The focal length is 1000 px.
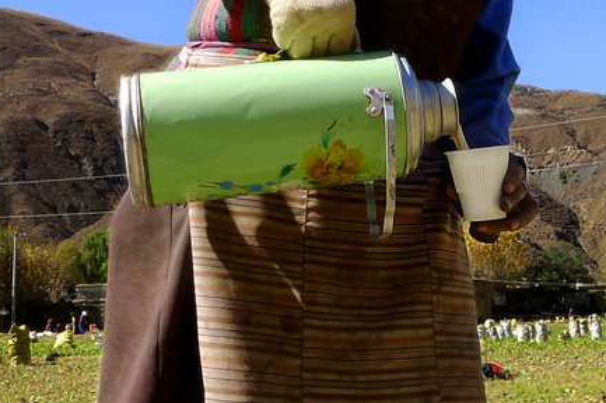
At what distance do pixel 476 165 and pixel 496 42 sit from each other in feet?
1.91

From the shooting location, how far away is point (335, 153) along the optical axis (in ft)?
5.14

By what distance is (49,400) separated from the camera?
11432mm

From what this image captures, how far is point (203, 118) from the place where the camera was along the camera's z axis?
152cm

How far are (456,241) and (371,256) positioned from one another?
0.25m

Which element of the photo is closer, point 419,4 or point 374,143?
point 374,143

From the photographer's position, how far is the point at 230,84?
5.02ft

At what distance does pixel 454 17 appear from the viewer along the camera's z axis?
1950 millimetres

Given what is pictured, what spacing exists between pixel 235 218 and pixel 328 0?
1.49ft

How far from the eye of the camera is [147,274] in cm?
195

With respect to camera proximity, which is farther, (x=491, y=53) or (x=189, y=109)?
(x=491, y=53)

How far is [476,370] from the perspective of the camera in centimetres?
198

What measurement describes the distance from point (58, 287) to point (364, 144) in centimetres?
5918

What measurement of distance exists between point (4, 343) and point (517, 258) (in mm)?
28234

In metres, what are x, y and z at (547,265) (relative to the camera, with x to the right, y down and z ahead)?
(13.04, 3.45, 52.96)

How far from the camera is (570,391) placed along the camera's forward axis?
32.4 feet

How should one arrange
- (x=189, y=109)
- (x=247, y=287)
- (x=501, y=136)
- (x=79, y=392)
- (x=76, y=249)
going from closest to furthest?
(x=189, y=109) < (x=247, y=287) < (x=501, y=136) < (x=79, y=392) < (x=76, y=249)

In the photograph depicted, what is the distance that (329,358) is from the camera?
1.82m

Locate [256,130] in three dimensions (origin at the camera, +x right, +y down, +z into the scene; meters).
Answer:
(-0.07, -0.11, 1.53)

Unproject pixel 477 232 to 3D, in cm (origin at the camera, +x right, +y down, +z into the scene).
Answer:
(38, 7, 216)

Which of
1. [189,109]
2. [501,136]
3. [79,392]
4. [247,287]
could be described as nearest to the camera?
[189,109]

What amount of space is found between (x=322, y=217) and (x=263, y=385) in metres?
0.30

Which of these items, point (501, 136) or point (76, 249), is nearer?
point (501, 136)
